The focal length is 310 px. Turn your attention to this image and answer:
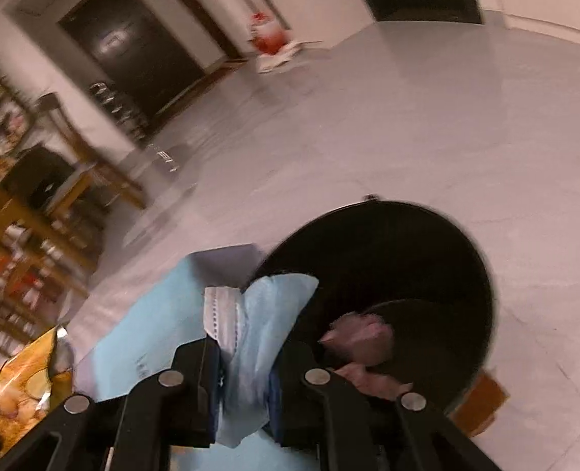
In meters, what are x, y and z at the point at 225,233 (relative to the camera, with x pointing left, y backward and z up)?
(0.217, -1.055, 0.005)

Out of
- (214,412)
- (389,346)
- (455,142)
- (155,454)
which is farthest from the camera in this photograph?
(455,142)

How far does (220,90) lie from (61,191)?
1.700m

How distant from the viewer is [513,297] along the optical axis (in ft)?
1.506

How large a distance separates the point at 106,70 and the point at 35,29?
1223 millimetres

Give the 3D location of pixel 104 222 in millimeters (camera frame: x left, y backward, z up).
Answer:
(1328, -1986, 101)

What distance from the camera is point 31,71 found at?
186.0 centimetres

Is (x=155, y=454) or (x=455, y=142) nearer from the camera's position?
(x=155, y=454)

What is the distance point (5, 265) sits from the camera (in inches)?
43.72

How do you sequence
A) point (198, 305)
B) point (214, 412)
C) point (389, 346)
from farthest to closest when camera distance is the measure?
1. point (198, 305)
2. point (389, 346)
3. point (214, 412)

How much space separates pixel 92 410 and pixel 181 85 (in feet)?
14.566

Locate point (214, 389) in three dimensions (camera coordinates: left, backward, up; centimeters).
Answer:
(2.0, -8.0, -4.4)

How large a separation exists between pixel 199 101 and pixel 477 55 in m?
2.543

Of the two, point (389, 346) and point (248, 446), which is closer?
point (248, 446)

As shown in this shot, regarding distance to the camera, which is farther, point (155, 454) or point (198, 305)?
point (198, 305)

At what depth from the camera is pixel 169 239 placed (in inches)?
49.10

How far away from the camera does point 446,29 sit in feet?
4.045

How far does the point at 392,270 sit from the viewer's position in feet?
1.016

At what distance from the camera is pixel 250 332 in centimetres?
10.3

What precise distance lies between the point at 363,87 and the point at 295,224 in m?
0.755

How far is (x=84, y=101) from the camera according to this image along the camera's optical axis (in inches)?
90.44

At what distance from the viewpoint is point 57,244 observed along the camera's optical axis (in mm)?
1346

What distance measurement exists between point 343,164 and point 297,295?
89.8 centimetres
